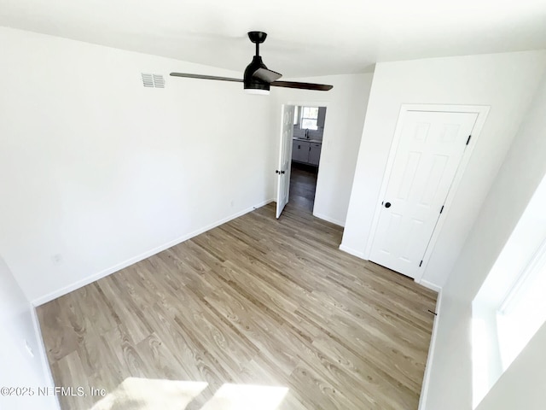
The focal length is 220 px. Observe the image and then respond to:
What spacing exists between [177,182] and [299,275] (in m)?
2.10

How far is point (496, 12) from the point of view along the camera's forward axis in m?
1.17

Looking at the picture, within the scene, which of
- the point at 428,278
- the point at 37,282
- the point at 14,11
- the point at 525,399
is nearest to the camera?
the point at 525,399

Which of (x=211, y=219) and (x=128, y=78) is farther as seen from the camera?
(x=211, y=219)

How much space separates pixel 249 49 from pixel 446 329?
3.04m

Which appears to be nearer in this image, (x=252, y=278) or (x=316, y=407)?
(x=316, y=407)

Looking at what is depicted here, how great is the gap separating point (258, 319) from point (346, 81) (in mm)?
3412

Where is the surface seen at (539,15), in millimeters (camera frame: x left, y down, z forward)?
(-1464, -1037, 1189)

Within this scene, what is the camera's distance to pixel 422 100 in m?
2.24

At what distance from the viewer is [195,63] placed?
2.79 metres

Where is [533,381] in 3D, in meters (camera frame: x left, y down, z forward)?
(-0.78, 0.52, 0.64)

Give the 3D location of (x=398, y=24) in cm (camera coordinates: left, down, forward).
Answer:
(-81, -116, 140)

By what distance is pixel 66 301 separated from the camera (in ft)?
7.47

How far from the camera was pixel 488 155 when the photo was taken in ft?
6.70

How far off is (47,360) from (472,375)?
2882 mm

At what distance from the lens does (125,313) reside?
2178mm

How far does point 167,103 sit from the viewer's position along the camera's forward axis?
2650 mm

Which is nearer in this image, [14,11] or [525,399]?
[525,399]

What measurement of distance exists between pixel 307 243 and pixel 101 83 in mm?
3184

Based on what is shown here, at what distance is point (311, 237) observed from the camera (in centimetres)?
366

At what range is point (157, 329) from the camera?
6.68 ft

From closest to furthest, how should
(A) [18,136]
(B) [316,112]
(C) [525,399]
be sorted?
1. (C) [525,399]
2. (A) [18,136]
3. (B) [316,112]

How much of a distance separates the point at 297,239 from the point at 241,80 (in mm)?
2487
